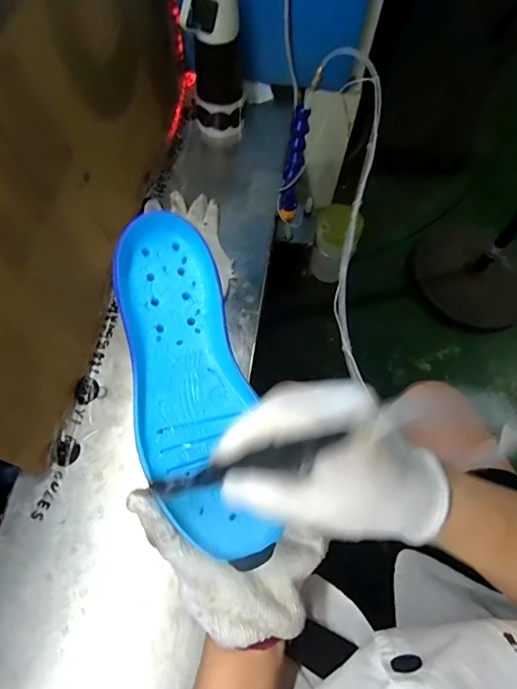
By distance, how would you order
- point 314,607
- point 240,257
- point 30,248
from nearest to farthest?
point 314,607
point 30,248
point 240,257

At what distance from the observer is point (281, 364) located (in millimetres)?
1101

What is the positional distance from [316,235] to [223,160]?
0.211 m

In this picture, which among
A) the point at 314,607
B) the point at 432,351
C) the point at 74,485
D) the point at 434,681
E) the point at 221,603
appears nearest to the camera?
the point at 434,681

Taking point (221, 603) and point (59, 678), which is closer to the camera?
point (221, 603)

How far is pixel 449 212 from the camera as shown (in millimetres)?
1529

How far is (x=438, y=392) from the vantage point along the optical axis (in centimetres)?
65.0

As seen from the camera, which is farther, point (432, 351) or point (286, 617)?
point (432, 351)

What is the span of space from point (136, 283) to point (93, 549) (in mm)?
326

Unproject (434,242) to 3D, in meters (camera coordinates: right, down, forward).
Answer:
(0.620, -0.360, 1.537)

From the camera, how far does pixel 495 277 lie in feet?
5.147

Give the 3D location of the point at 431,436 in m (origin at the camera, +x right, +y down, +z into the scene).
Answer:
(0.249, 0.132, 0.628)

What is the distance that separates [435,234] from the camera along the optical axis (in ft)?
5.035

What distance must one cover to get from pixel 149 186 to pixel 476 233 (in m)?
1.282

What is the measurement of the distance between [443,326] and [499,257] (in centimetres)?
38.8

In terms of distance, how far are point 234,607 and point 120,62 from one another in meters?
0.620

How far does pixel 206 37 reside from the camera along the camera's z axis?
595 mm

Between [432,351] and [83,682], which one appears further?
[432,351]

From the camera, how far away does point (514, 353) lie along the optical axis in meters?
1.398

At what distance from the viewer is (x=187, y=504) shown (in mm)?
300

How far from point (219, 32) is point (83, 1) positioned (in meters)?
0.190

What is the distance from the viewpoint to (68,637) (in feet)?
1.489

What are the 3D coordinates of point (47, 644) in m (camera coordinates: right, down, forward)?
(-0.221, 0.314, 0.457)
